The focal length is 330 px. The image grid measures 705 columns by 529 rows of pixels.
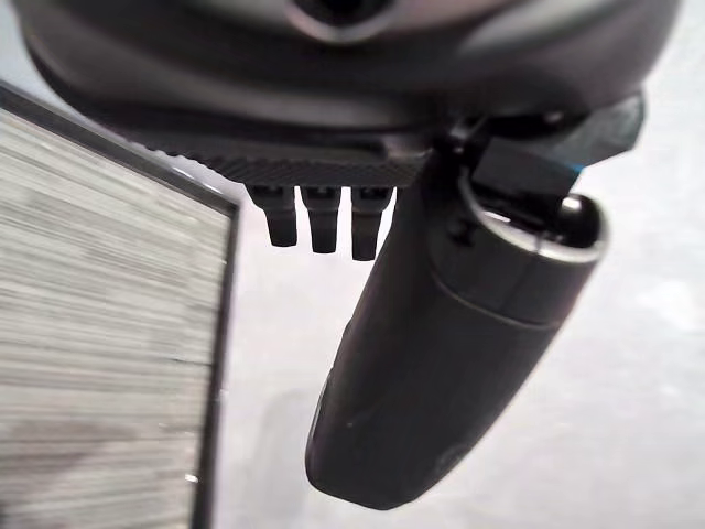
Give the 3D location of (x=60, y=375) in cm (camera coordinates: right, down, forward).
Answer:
(-48.8, 15.9, 54.2)

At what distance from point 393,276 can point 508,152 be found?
28 millimetres

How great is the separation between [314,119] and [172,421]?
750mm

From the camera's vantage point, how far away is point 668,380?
0.272m

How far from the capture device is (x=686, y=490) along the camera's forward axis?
0.244 m

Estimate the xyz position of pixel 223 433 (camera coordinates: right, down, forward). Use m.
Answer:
(-0.236, 0.279, 0.594)

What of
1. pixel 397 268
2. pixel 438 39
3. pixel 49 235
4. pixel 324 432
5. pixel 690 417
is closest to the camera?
pixel 438 39

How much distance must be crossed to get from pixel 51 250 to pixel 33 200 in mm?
101

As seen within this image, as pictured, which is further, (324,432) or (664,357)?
(664,357)

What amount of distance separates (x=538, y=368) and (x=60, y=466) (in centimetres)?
69.3

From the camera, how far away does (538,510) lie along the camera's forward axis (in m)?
0.295

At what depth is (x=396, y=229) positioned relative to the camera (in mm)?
64

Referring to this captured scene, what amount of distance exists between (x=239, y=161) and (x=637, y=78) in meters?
0.062

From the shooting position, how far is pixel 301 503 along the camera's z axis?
450 mm

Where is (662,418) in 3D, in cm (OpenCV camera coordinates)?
(25.1, 11.3, 26.6)

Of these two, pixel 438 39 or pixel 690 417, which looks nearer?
pixel 438 39

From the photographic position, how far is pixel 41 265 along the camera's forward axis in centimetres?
57.0

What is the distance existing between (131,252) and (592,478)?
817 mm

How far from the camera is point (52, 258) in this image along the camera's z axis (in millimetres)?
586

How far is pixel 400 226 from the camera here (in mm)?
63

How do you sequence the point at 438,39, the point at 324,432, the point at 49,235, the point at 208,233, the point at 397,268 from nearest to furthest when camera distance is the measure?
the point at 438,39
the point at 397,268
the point at 324,432
the point at 49,235
the point at 208,233

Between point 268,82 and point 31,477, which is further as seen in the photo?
point 31,477

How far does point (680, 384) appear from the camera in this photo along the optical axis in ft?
0.876
